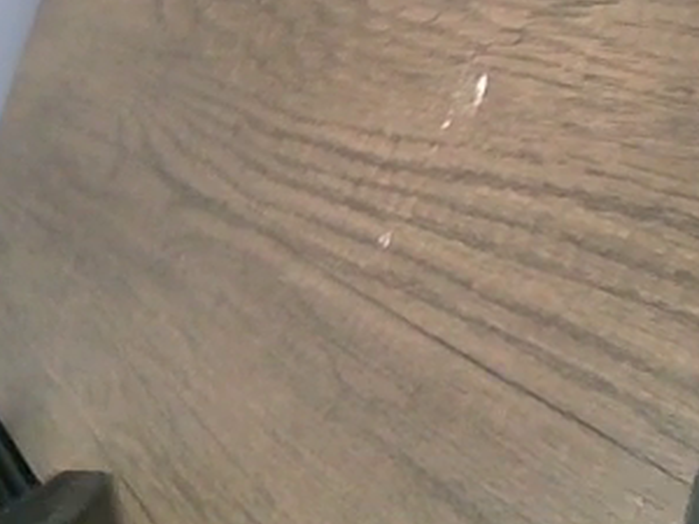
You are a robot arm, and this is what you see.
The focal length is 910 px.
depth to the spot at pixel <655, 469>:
231 millimeters
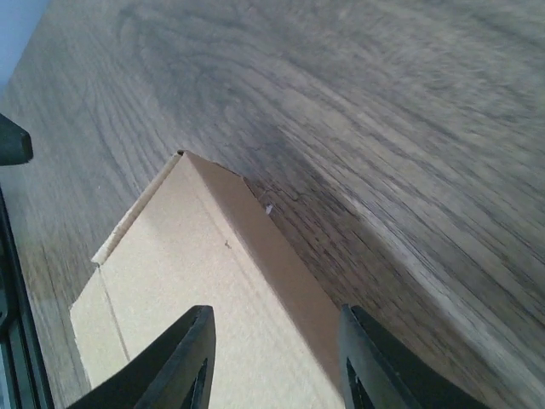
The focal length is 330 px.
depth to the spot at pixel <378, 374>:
62 millimeters
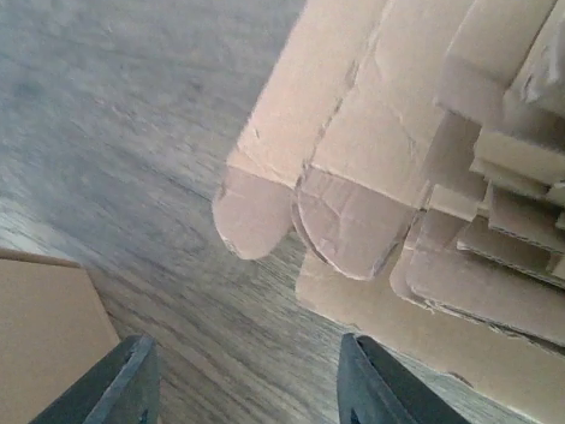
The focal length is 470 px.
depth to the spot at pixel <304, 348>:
231 millimeters
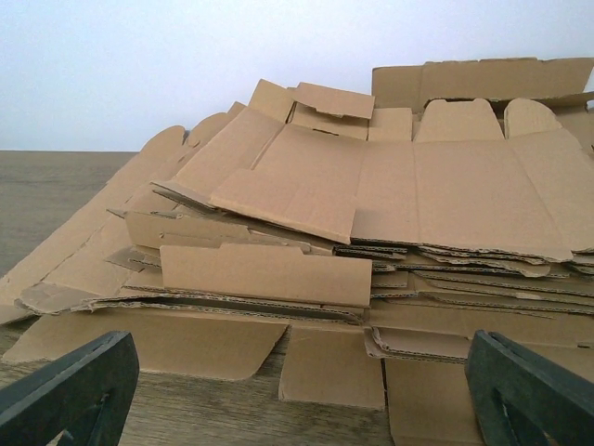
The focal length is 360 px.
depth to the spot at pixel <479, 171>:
316 millimeters
